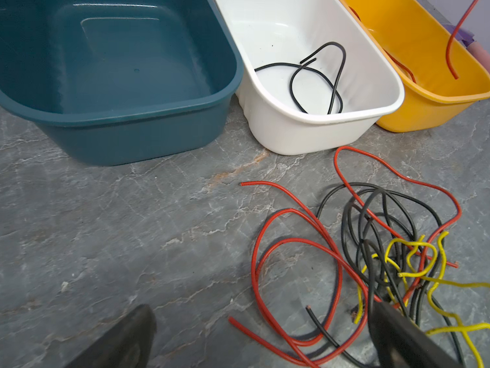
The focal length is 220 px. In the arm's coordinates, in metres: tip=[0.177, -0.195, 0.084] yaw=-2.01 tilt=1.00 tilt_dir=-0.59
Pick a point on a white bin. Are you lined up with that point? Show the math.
White bin: at (279, 30)
Spot straight below the gripper: (232, 323)
Offset right in the image ≈ 0.050 m
Offset up in the image ≈ 0.362 m
Image right, in the arm's axes = (cos(yaw), sin(yaw)) = (cos(-2.01), sin(-2.01)) = (-0.425, -0.905)
Image up, in the arm's axes = (-sin(yaw), cos(yaw)) = (0.905, -0.425)
Move = offset right × image right + offset up × image up = 0.050 × (-0.425, -0.905) + 0.362 × (0.905, -0.425) = (0.306, -0.199) m
Target = tip + move = (0.177, -0.195) + (0.306, -0.199) = (0.483, -0.394) m
Distance to move = √(0.306² + (-0.199)²) = 0.365 m
Lined up (within 0.02 m)? 0.365 ≥ 0.02, so no
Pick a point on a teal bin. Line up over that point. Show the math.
Teal bin: at (122, 76)
Spot straight below the gripper: (232, 323)
Offset right in the image ≈ -0.127 m
Offset up in the image ≈ 0.211 m
Image right, in the arm's axes = (cos(yaw), sin(yaw)) = (cos(-2.01), sin(-2.01)) = (-0.425, -0.905)
Image up, in the arm's axes = (-sin(yaw), cos(yaw)) = (0.905, -0.425)
Move = offset right × image right + offset up × image up = -0.127 × (-0.425, -0.905) + 0.211 × (0.905, -0.425) = (0.245, 0.025) m
Target = tip + move = (0.177, -0.195) + (0.245, 0.025) = (0.422, -0.170) m
Distance to move = √(0.245² + 0.025²) = 0.246 m
Lined up to begin with (within 0.02 m)? 0.246 ≥ 0.02, so no
